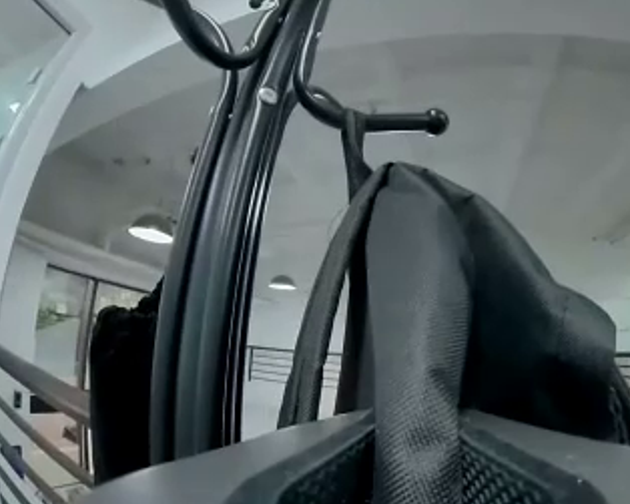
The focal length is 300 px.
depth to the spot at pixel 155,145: 3.31 meters.
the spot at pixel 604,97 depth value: 1.86 meters.
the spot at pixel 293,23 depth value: 0.19 meters.
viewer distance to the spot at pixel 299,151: 3.37 meters.
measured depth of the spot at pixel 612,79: 1.67 meters.
